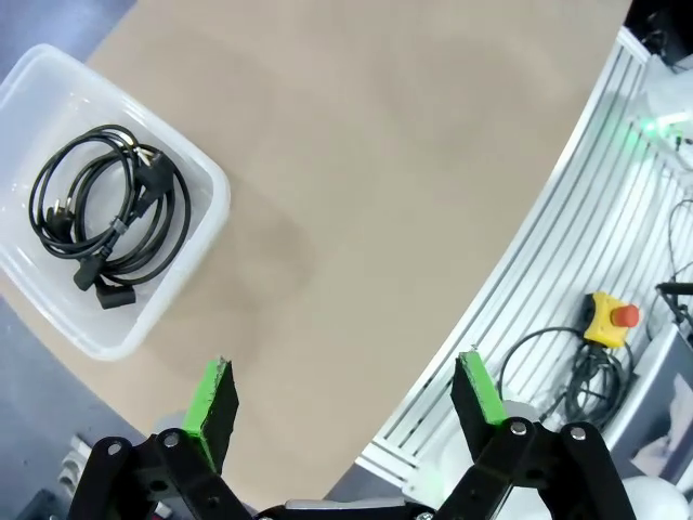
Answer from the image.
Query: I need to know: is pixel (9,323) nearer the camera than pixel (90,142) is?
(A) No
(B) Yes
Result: (A)
